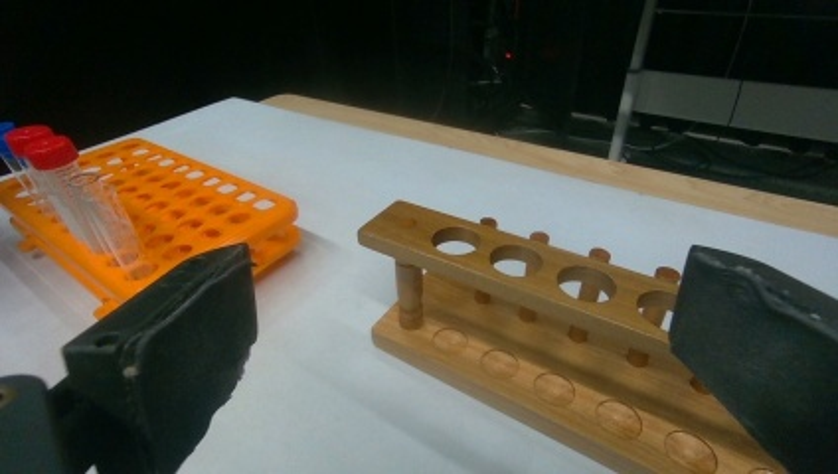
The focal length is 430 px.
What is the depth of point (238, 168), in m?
0.467
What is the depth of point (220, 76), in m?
1.325
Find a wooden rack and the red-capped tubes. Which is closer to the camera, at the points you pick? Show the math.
Wooden rack: pixel (475, 267), depth ≈ 18.2 cm
Red-capped tubes: pixel (48, 160), depth ≈ 22.5 cm
Comparison: 18.2 < 22.5
Closer: wooden rack
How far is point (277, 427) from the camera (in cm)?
21.9
